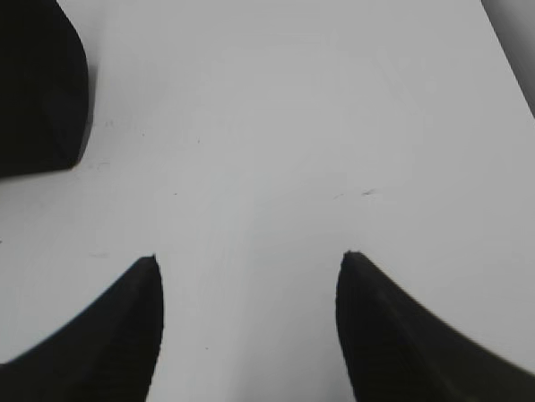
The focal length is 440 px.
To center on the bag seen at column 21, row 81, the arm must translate left.
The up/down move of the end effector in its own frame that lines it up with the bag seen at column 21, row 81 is 1.4 centimetres up.
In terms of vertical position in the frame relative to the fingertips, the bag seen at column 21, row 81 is further up.
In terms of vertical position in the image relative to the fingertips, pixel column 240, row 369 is further down.
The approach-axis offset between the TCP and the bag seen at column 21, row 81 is 25.9 centimetres.
